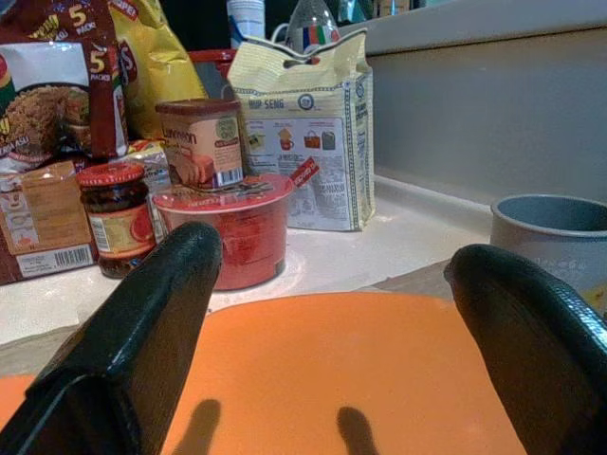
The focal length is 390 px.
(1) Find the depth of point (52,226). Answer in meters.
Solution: 0.382
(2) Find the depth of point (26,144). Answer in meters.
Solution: 0.358
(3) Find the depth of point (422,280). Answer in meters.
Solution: 0.353
